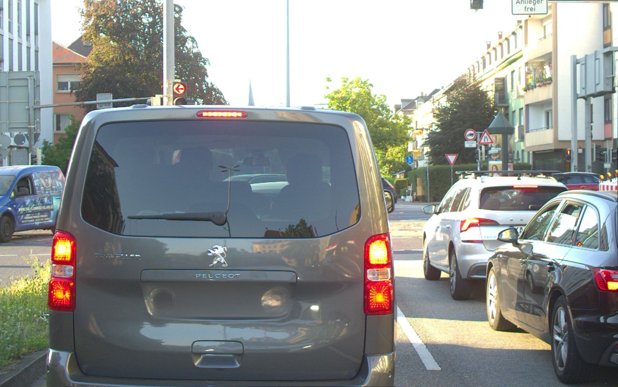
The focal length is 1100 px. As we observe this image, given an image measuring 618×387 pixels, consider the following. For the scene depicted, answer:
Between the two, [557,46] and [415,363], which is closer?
[415,363]

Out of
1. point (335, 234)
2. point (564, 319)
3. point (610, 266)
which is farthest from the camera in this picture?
point (564, 319)

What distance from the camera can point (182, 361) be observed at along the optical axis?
18.0ft

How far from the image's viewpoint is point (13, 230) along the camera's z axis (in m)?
26.0

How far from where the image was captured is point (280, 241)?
5.43 meters

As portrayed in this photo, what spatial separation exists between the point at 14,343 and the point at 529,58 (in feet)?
246

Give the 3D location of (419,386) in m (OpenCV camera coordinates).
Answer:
(0.83, 1.45, 8.16)

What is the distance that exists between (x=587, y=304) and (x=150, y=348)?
3432mm

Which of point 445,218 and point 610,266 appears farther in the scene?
point 445,218

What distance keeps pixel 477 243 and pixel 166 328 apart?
800cm

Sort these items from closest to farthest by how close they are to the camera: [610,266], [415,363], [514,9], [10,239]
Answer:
[610,266]
[415,363]
[514,9]
[10,239]

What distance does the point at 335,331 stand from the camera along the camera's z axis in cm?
547

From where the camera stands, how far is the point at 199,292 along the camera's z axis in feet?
18.2

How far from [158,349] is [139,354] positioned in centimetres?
10

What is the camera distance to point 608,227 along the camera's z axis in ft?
26.2

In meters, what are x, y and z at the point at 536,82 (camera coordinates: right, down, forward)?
(15.13, -6.99, 72.75)

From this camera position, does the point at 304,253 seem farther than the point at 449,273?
No

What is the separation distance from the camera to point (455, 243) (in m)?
13.1

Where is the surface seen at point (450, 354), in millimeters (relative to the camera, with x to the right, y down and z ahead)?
(1249, 1420, 9573)

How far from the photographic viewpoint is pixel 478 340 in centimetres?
1059

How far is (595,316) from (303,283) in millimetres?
2928

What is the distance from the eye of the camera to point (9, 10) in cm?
7446

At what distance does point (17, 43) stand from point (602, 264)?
73.2m
